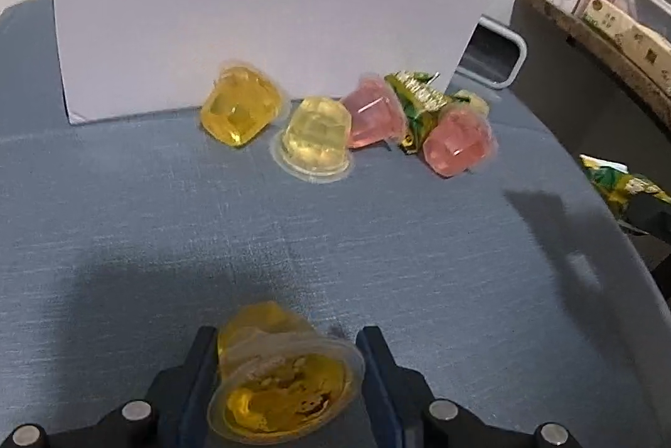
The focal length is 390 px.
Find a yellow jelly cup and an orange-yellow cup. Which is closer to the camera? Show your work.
Yellow jelly cup: at (279, 393), depth: about 10.3 cm
Orange-yellow cup: at (240, 107), depth: about 18.2 cm
Comparison: 10.3 < 18.2
Closer: yellow jelly cup
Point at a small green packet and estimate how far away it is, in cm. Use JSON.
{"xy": [414, 103], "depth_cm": 22.8}
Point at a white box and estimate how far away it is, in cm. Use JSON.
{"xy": [260, 9], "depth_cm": 17.8}
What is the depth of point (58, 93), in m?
0.203
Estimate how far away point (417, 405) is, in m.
0.078
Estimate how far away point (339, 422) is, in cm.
12.4
